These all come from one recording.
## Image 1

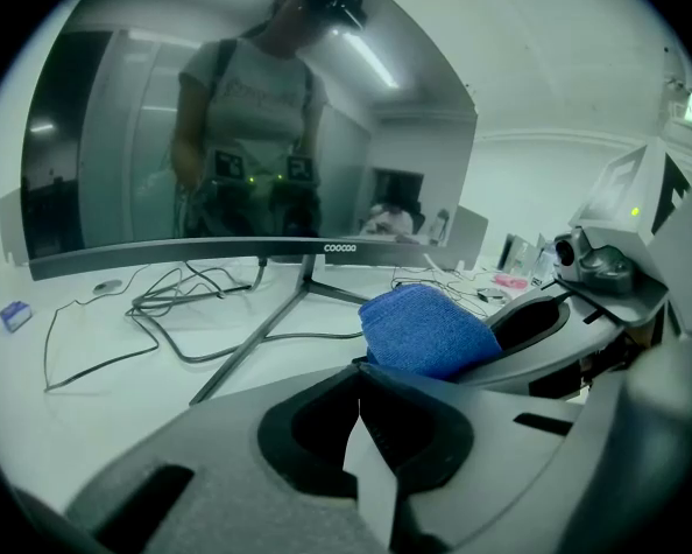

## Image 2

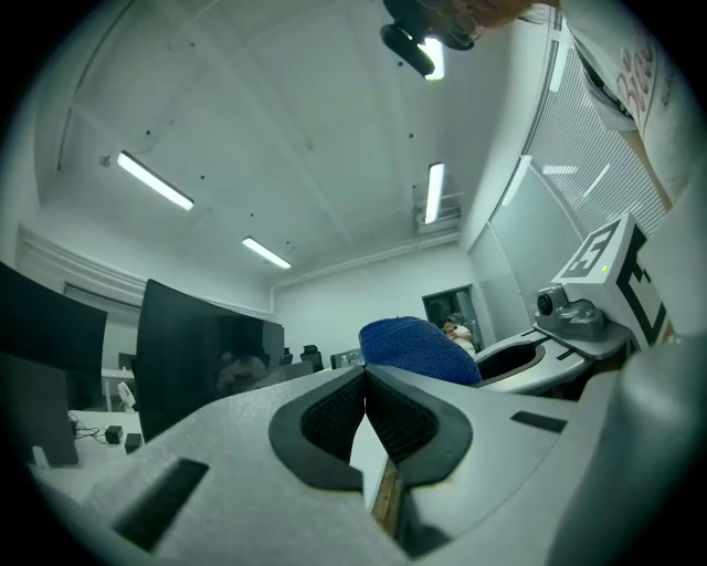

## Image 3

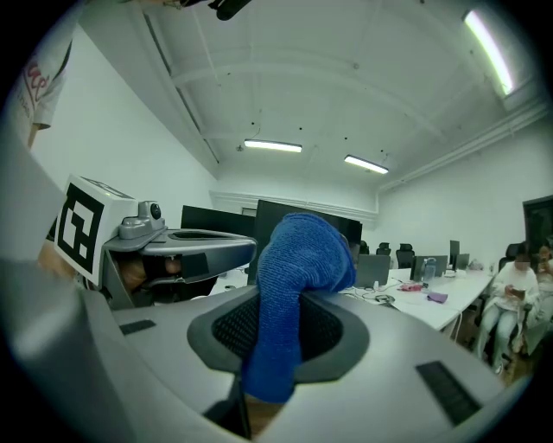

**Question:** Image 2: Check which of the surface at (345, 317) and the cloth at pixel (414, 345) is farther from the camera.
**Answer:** surface at (345, 317)

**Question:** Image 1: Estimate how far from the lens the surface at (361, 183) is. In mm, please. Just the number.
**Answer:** 187

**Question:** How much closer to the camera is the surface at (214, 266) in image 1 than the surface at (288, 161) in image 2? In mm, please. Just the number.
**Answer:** 1583

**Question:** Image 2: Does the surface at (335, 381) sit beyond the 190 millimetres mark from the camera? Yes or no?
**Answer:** no

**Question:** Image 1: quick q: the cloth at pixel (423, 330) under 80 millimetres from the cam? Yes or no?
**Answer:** no

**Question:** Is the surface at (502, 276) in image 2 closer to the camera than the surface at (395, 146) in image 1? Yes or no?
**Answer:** no

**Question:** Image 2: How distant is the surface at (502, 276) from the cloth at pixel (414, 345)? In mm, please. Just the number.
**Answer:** 2987

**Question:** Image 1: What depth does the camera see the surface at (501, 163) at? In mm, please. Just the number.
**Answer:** 2053

